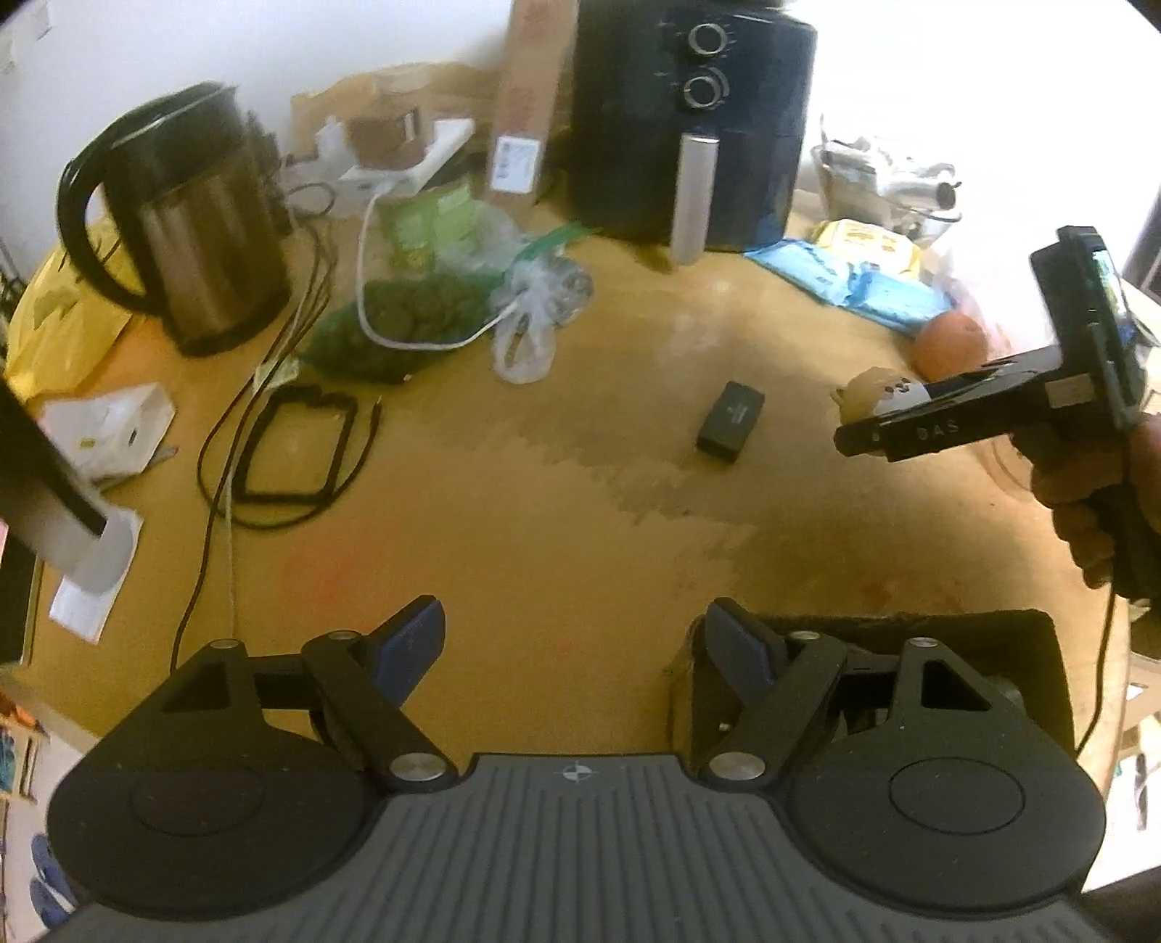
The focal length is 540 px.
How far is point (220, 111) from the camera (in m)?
0.313
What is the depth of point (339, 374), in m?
0.421
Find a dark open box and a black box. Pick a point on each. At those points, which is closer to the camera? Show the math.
Dark open box: at (1016, 639), depth ≈ 23.9 cm
Black box: at (731, 421), depth ≈ 37.9 cm
Compare the depths: 23.9 < 37.9
Answer: dark open box
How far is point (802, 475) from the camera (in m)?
0.372
